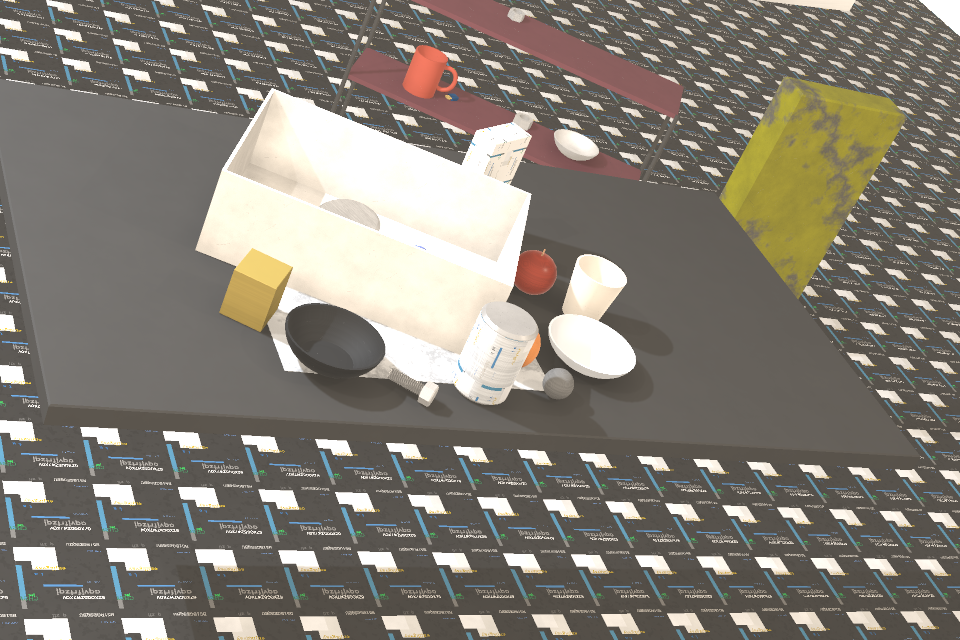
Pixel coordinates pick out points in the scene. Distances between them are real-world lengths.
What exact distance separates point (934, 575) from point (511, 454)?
3.389 feet

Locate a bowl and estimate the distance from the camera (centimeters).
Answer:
(333,340), 183.1 centimeters

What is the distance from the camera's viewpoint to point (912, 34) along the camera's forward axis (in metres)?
6.955

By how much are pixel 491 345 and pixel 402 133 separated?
248.4 centimetres

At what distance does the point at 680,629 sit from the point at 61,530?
3.903 feet

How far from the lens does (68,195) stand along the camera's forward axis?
1.881m

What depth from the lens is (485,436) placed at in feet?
5.967

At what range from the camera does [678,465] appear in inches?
134.04

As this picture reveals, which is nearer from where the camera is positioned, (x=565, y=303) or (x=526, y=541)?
(x=565, y=303)

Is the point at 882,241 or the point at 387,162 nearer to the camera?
the point at 387,162

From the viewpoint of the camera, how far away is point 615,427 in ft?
6.306

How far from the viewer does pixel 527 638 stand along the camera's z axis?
276.8cm

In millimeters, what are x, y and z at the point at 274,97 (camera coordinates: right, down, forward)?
(-278, -301, 2049)

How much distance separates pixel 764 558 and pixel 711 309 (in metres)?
1.131

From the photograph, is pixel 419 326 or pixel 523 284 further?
pixel 523 284

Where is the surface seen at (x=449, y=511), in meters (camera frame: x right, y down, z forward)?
(-0.060, 0.375, 2.975)

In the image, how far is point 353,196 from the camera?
2.113 metres

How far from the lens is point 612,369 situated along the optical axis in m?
2.019
